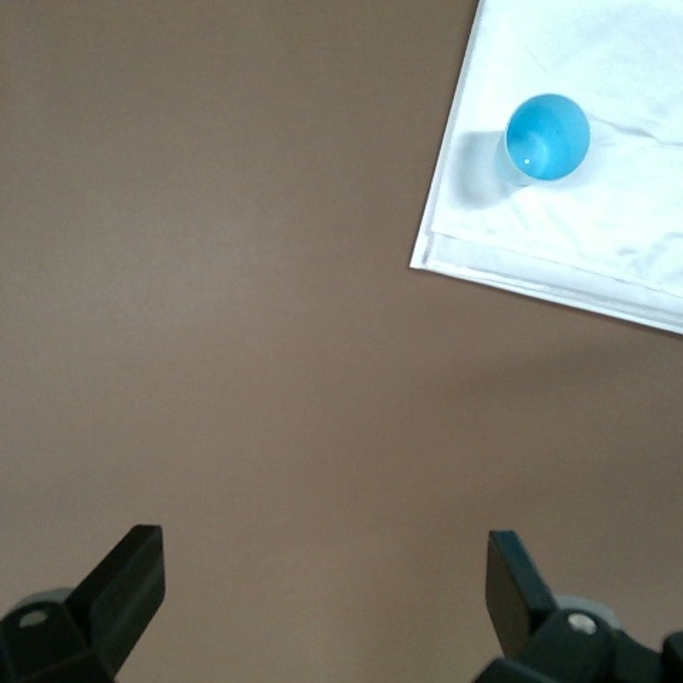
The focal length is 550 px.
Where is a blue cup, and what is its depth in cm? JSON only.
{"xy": [548, 131], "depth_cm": 51.1}
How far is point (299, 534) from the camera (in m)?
0.623
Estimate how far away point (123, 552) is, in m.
0.134
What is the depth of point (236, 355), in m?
0.596
